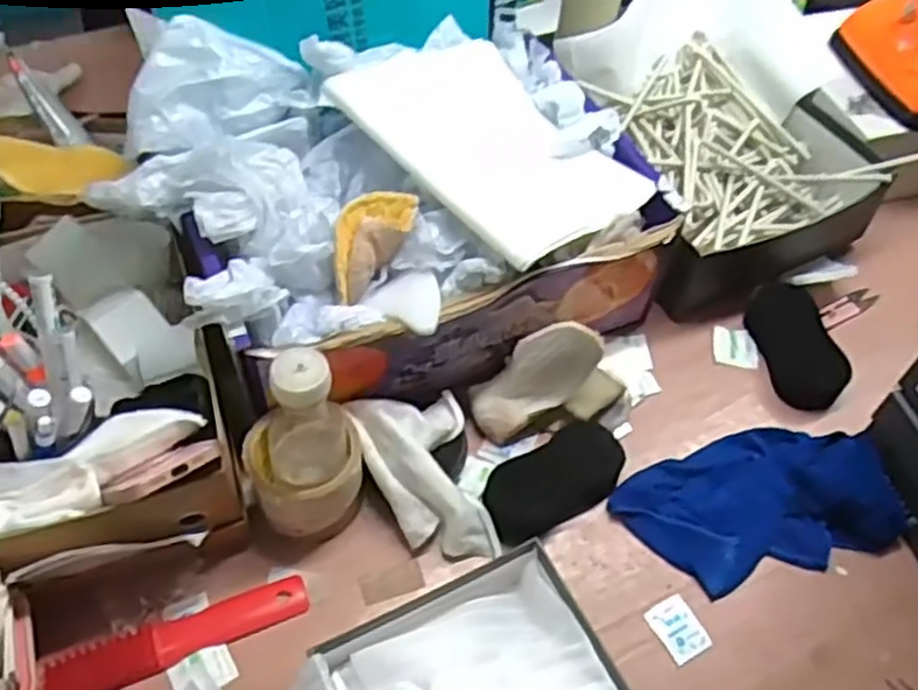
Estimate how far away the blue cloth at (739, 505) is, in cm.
68.6
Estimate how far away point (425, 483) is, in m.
0.629
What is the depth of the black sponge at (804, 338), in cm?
79.8
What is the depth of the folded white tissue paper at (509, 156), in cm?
70.8
